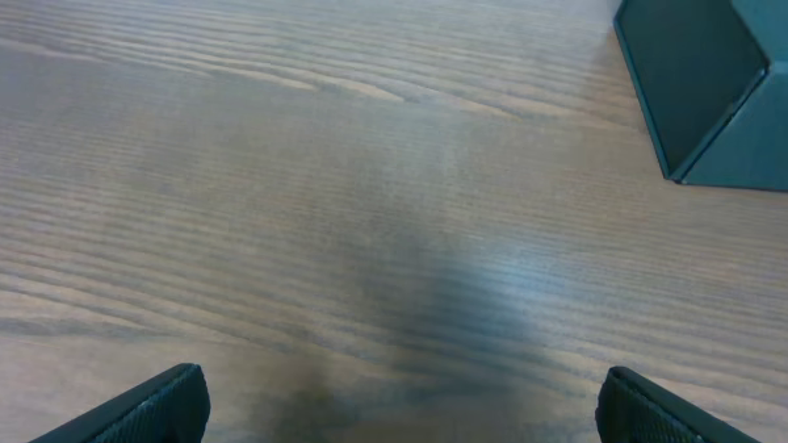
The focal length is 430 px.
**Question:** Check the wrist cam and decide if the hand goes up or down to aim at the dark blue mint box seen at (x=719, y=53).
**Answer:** It's up.

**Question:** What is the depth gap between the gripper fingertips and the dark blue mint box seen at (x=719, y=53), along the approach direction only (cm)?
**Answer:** 17.6 centimeters.

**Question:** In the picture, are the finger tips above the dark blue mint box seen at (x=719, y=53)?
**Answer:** No.

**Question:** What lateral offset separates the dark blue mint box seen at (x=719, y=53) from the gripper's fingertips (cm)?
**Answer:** Roughly 17.2 centimeters right for the dark blue mint box seen at (x=719, y=53).

